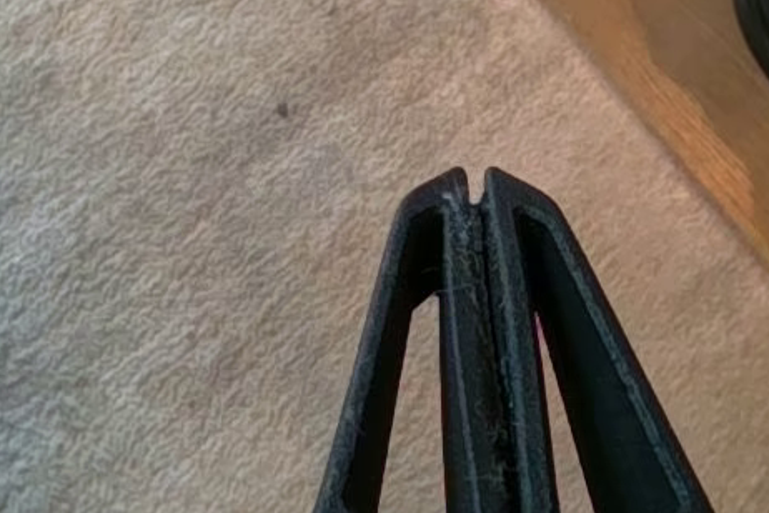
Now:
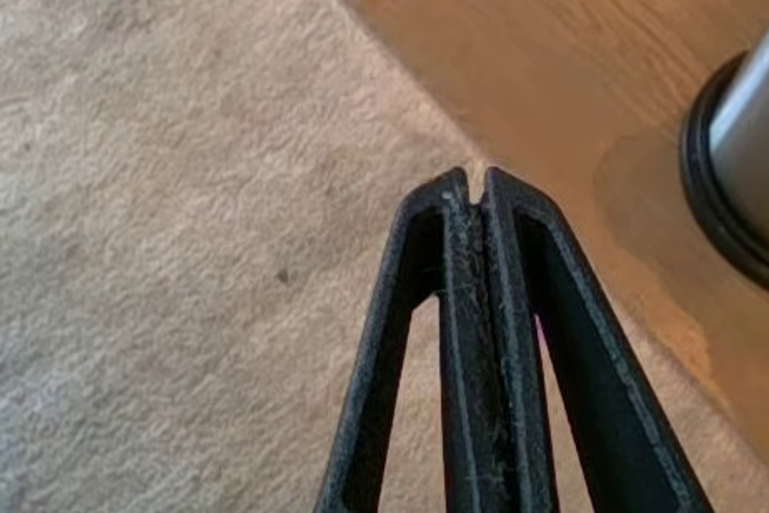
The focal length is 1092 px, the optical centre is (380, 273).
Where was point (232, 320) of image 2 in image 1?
[226, 160]
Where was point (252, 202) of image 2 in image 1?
[245, 23]
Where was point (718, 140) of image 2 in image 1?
out of view
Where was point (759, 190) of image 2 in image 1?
out of view
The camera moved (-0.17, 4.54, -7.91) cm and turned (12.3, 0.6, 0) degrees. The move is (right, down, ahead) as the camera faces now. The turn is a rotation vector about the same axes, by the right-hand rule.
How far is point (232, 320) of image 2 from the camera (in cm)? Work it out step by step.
Same point in image 1: (226, 160)
Lens distortion: small
Corrected for the turn = (226, 160) rotated by (-12.3, -0.6, 0) degrees = (214, 395)
Parallax in y = 395 - 320 = 75 px
Pixels from centre = 395 - 273 = 122 px
Depth = (focal length * move down - pixels from centre * move ahead) / parallax = (1092 * 4.54 - 122 * (-7.91)) / 75 = (4957.68 - (-965.02)) / 75 = 5922.7 / 75 = 79.0 cm
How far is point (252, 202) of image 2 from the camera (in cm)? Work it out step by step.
Same point in image 1: (245, 23)
Lens distortion: small
Corrected for the turn = (245, 23) rotated by (-12.3, -0.6, 0) degrees = (237, 261)
Parallax in y = 261 - 202 = 59 px
Pixels from centre = 261 - 273 = -12 px
Depth = (focal length * move down - pixels from centre * move ahead) / parallax = (1092 * 4.54 - (-12) * (-7.91)) / 59 = (4957.68 - 94.92) / 59 = 4862.76 / 59 = 82.4 cm
